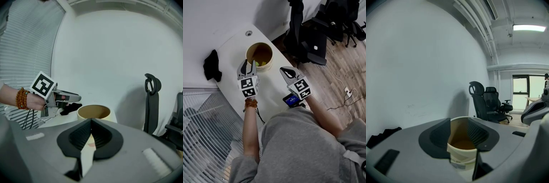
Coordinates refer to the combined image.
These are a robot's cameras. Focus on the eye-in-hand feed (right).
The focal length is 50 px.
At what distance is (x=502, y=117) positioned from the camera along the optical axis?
95.3 cm

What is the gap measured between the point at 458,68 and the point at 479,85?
0.39 meters

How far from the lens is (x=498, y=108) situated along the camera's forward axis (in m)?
1.48

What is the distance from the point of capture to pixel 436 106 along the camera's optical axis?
49.4cm

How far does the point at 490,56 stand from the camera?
220.5cm

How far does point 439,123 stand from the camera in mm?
81

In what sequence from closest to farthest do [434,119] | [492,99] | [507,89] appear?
1. [434,119]
2. [492,99]
3. [507,89]

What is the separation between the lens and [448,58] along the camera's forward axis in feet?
1.90

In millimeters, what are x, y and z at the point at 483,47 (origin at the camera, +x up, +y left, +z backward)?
(2109, -1205, -1958)

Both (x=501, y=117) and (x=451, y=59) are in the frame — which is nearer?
(x=451, y=59)

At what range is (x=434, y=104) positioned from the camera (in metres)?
0.48

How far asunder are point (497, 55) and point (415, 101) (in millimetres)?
3132

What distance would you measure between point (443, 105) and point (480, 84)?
440 millimetres

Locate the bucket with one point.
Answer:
(462,157)

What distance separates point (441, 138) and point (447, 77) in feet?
1.87

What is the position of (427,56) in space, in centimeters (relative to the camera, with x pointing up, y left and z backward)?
(31.7, 27.6, -40.3)

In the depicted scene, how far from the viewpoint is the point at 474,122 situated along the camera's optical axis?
0.273ft

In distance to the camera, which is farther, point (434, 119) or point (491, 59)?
point (491, 59)
